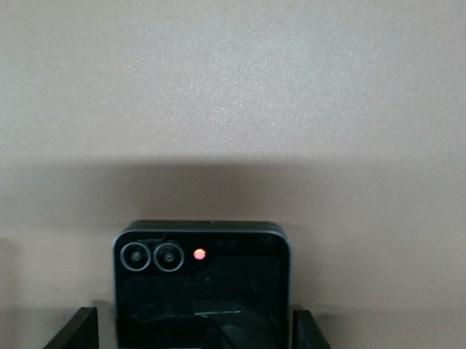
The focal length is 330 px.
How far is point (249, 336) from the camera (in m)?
0.135
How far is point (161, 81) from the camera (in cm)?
13.4
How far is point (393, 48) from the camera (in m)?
0.129
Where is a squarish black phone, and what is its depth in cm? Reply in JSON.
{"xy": [201, 299], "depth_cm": 13.3}
